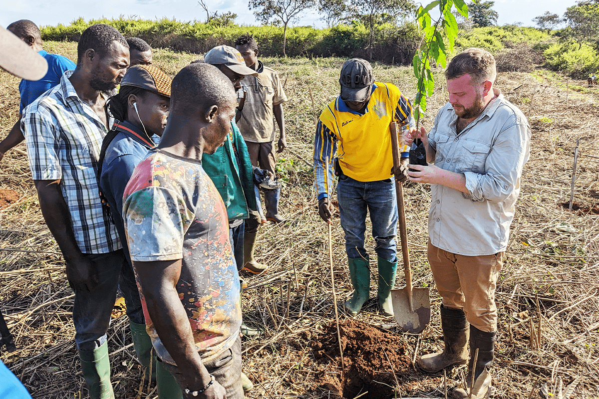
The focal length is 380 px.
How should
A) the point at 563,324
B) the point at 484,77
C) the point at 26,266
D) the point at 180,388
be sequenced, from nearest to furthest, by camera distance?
the point at 180,388, the point at 484,77, the point at 563,324, the point at 26,266

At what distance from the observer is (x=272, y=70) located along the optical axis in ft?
15.8

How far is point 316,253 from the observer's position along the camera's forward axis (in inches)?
174

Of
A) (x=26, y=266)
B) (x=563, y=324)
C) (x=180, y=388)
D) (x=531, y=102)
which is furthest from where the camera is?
(x=531, y=102)

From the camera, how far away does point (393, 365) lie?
111 inches

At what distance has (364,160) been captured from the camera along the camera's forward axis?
3.21 m

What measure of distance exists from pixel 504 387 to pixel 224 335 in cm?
218

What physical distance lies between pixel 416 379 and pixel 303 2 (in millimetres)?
23957

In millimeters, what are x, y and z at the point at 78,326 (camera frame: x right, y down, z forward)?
(-1296, 745, 2254)

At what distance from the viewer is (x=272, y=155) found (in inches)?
195

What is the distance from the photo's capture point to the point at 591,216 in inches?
195

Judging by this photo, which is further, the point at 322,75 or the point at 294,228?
the point at 322,75

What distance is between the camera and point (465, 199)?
2332 millimetres

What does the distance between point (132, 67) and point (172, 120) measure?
0.74 metres

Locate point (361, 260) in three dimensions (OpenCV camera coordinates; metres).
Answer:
(0.56, 0.55, 3.45)

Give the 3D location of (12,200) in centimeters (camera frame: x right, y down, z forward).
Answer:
(-395, 1, 529)

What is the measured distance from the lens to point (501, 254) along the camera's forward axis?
2.36 metres

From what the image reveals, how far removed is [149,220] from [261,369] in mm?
2040

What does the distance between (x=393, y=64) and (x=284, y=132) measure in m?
17.5

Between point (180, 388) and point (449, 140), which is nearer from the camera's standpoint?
point (180, 388)

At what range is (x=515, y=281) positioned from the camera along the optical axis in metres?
3.66

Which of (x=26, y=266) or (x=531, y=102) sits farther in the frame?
(x=531, y=102)

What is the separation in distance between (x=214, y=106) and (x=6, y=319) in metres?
3.22
